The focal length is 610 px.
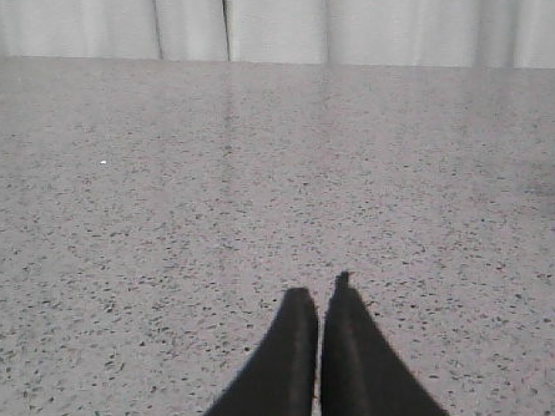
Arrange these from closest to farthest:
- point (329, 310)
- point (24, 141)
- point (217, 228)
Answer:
point (329, 310), point (217, 228), point (24, 141)

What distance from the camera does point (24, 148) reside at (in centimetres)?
43.5

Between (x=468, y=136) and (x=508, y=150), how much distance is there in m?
0.04

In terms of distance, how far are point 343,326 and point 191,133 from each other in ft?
1.24

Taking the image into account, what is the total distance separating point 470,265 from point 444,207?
0.06 m

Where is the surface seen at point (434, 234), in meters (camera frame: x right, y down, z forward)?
(0.083, 0.014, 0.323)

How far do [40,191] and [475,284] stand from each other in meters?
0.25

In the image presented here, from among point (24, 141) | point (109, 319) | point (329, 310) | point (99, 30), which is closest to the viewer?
point (329, 310)

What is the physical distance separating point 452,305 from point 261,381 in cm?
20.4

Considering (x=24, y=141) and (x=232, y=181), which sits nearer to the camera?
(x=232, y=181)

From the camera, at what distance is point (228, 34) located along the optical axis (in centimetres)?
64.5

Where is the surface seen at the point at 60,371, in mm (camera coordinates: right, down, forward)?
(-80, 60, 243)

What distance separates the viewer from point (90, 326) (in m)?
0.27

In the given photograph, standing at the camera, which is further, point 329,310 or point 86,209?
point 86,209

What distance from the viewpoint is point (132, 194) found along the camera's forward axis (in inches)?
14.62

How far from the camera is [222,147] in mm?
435

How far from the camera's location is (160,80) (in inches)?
23.08

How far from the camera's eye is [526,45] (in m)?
0.63

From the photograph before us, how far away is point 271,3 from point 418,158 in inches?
11.52

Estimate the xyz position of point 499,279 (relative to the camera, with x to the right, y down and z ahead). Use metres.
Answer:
(0.104, 0.034, 0.286)

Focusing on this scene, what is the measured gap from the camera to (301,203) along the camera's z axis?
0.36m

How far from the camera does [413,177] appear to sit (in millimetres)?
388

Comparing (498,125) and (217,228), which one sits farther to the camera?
(498,125)
